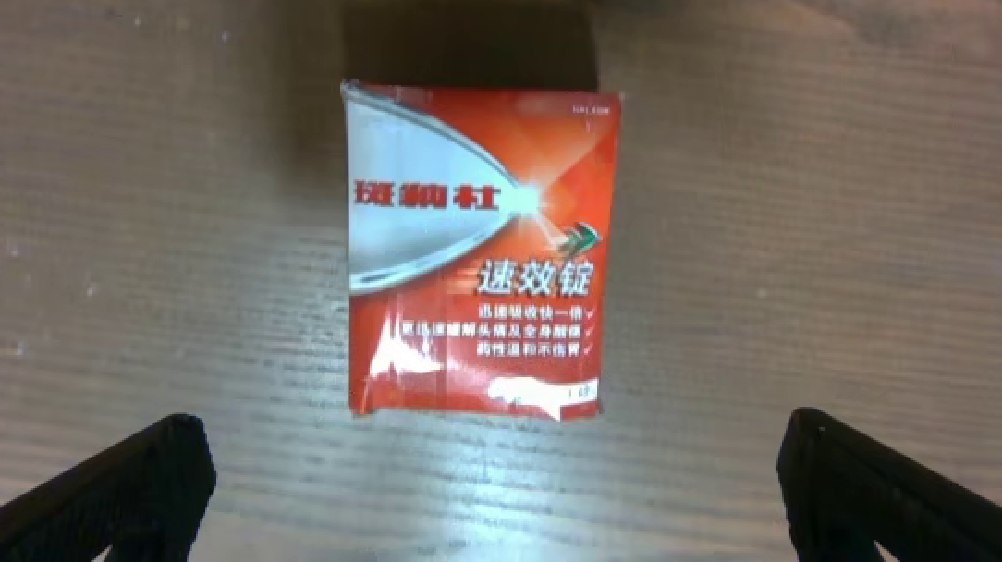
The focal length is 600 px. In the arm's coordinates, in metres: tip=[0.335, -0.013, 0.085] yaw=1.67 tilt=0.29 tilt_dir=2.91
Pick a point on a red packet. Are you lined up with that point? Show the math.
Red packet: at (481, 248)
Where the gripper would land: (454, 321)
Gap right in the image ≈ 0.007 m
Gap up in the image ≈ 0.019 m
Image right, in the arm's axes = (cos(yaw), sin(yaw)) = (cos(1.67), sin(1.67)) = (-0.099, 0.995)
Image up, in the arm's axes = (-sin(yaw), cos(yaw)) = (-0.995, -0.099)
Move = gap right · image right + gap up · image up = 0.007 · (-0.099, 0.995) + 0.019 · (-0.995, -0.099) = (-0.020, 0.005) m
Target = tip + move = (0.335, -0.013) + (-0.020, 0.005) = (0.315, -0.008) m
Distance to move = √((-0.020)² + 0.005²) = 0.021 m
Lined up (within 0.02 m)? 0.021 ≥ 0.02, so no
